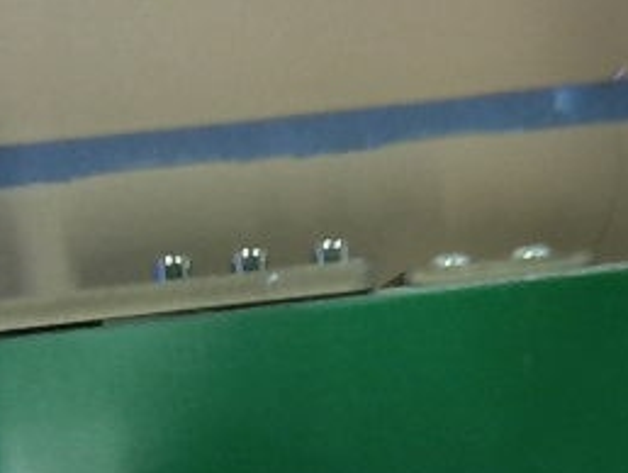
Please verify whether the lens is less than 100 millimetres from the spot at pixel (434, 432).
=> nope
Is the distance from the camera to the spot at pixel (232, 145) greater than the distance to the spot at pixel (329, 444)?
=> yep
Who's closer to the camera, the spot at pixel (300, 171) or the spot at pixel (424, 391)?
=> the spot at pixel (424, 391)
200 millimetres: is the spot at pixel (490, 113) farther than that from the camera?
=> yep
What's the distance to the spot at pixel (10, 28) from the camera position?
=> approx. 266 millimetres
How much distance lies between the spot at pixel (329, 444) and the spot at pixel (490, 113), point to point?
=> approx. 106 millimetres
